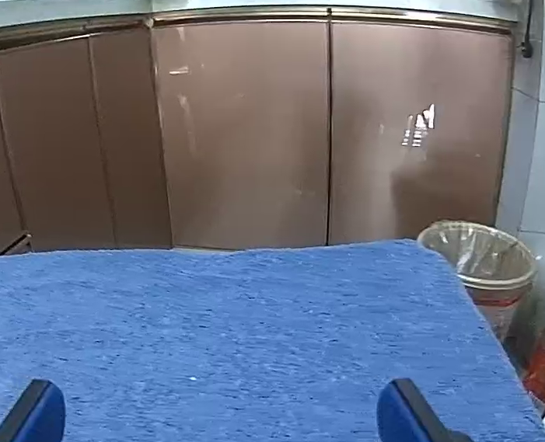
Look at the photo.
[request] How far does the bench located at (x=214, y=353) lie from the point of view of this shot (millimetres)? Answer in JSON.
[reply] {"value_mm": 395}
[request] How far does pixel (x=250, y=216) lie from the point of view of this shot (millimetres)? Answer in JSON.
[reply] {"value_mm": 1313}
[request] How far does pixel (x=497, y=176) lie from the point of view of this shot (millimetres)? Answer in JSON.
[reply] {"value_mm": 1144}
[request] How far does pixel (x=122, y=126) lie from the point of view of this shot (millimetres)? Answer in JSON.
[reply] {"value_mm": 1038}
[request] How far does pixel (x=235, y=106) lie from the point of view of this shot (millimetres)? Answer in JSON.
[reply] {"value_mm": 1192}
